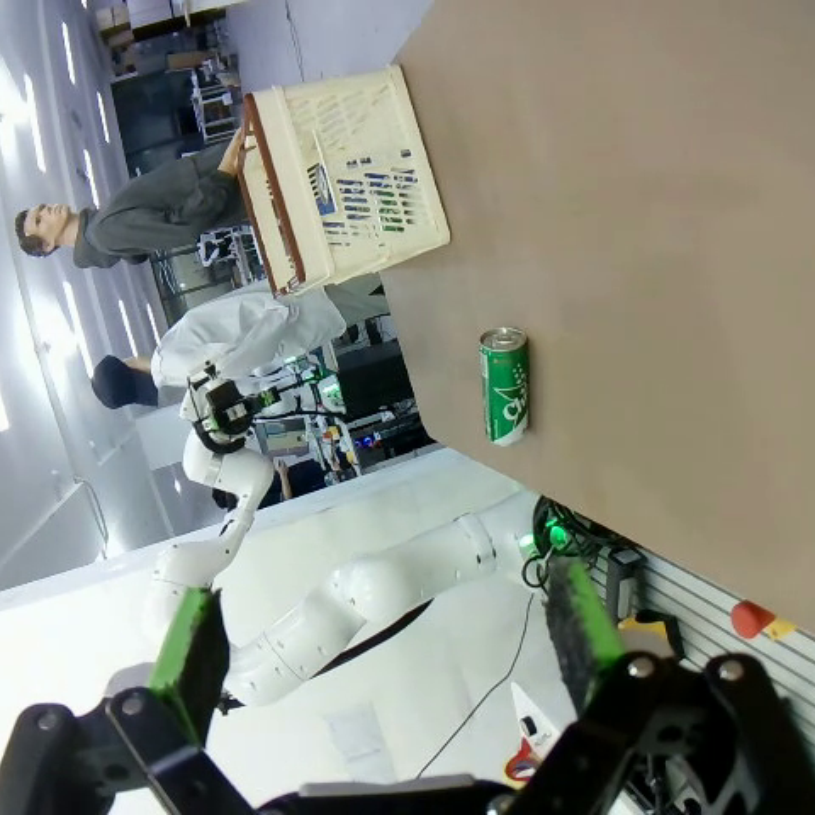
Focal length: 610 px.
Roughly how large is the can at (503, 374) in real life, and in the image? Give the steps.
Actual size ≈ 13.7 cm
Endpoints: (503, 328), (503, 445)
Size in pixels = 445 − 328 = 117 px
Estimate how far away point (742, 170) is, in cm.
30.3
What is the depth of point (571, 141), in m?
0.457
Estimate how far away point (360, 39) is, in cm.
271.4
